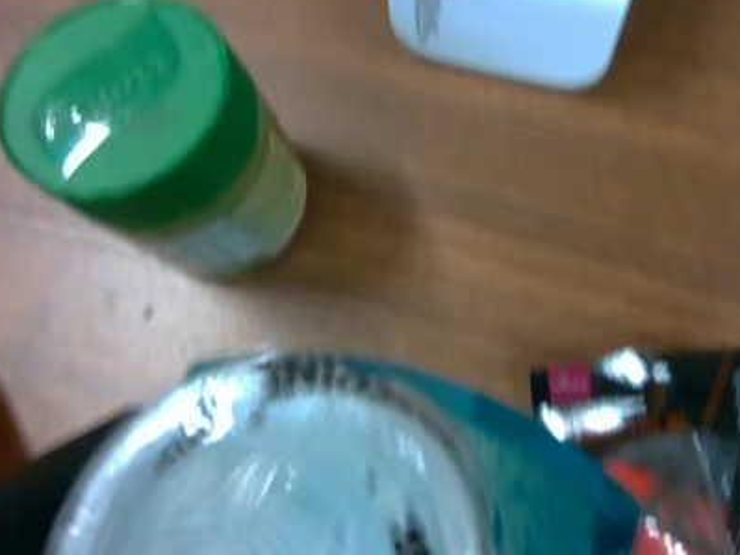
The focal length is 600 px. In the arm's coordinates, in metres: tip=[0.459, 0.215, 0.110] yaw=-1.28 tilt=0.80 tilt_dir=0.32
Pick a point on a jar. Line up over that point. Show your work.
Jar: at (140, 130)
Where the gripper would land: (457, 446)
Offset right in the image ~ -0.083 m
Offset up in the image ~ 0.077 m
Image right, in the arm's axes = (cos(yaw), sin(yaw)) = (cos(-1.28), sin(-1.28)) = (0.287, -0.958)
Image up, in the arm's axes = (-sin(yaw), cos(yaw)) = (0.958, 0.287)
Move = offset right * image right + offset up * image up = -0.083 * (0.287, -0.958) + 0.077 * (0.958, 0.287) = (0.050, 0.102) m
Goal = tip + move = (0.459, 0.215) + (0.050, 0.102) = (0.509, 0.317) m
Length of the move = sqrt(0.050**2 + 0.102**2) = 0.114 m
Lined up before the move (within 0.02 m)? 0.114 >= 0.02, so no
